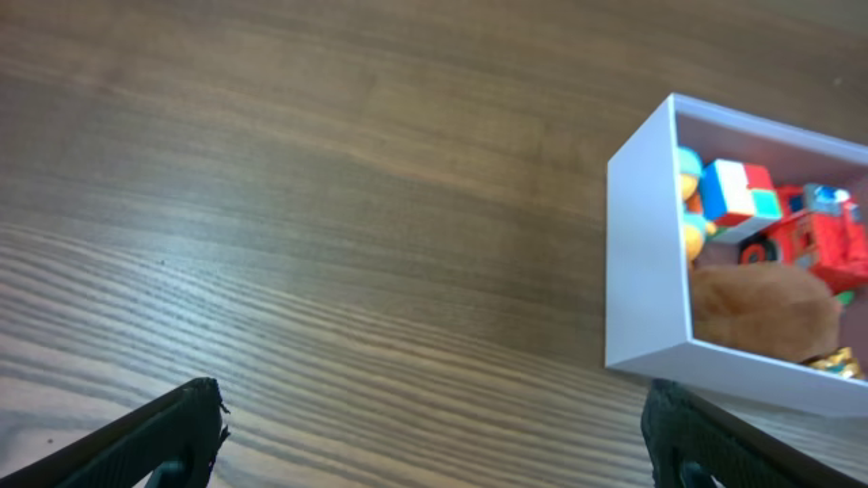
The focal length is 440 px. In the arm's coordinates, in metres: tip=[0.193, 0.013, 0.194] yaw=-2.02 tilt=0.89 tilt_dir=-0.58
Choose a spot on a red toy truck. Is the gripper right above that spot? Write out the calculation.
Red toy truck: pixel (815, 241)
Going straight down, the gripper lands at: (381, 430)
Error right in the image: about 0.312 m
Error up in the image: about 0.131 m
Image right, in the arm's axes = (cos(yaw), sin(yaw)) = (cos(-2.02), sin(-2.02)) = (-0.434, -0.901)
Image up, in the arm's axes = (-sin(yaw), cos(yaw)) = (0.901, -0.434)
Move = error right * image right + error up * image up = 0.312 * (-0.434, -0.901) + 0.131 * (0.901, -0.434) = (-0.017, -0.338) m
New position = tip + move = (0.193, 0.013) + (-0.017, -0.338) = (0.176, -0.325) m
Length of the move = sqrt((-0.017)^2 + (-0.338)^2) = 0.338 m
Lined up (within 0.02 m)? 0.338 >= 0.02, so no
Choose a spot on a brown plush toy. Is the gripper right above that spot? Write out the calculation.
Brown plush toy: pixel (766, 309)
Going straight down, the gripper lands at: (381, 430)
Error right in the image: about 0.244 m
Error up in the image: about 0.073 m
Image right, in the arm's axes = (cos(yaw), sin(yaw)) = (cos(-2.02), sin(-2.02)) = (-0.434, -0.901)
Image up, in the arm's axes = (-sin(yaw), cos(yaw)) = (0.901, -0.434)
Move = error right * image right + error up * image up = 0.244 * (-0.434, -0.901) + 0.073 * (0.901, -0.434) = (-0.040, -0.252) m
New position = tip + move = (0.193, 0.013) + (-0.040, -0.252) = (0.153, -0.239) m
Length of the move = sqrt((-0.040)^2 + (-0.252)^2) = 0.255 m
Lined up (within 0.02 m)? 0.255 >= 0.02, so no
